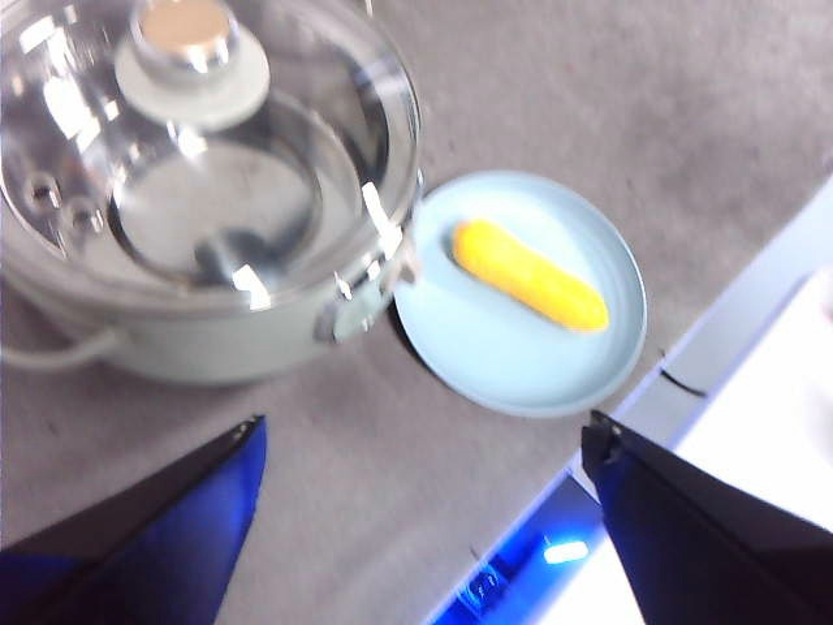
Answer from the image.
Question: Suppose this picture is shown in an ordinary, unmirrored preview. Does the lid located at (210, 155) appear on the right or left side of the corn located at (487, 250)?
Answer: left

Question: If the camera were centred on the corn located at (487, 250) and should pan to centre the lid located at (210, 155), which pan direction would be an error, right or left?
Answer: right

